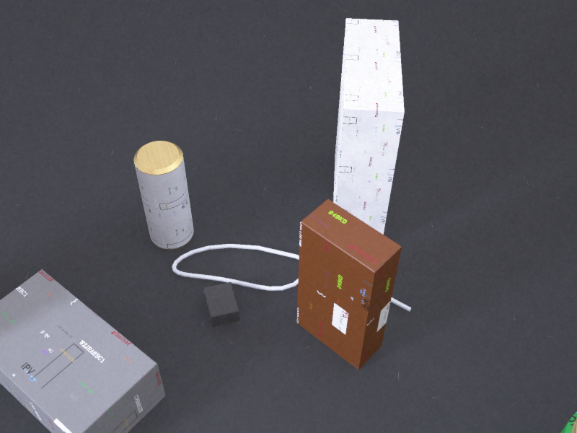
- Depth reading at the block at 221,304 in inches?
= 29.9
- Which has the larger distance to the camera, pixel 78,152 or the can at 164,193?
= pixel 78,152
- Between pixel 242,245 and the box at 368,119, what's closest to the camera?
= box at 368,119
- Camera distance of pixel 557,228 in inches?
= 34.0
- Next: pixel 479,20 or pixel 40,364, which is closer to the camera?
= pixel 40,364
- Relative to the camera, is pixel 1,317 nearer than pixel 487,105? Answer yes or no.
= Yes
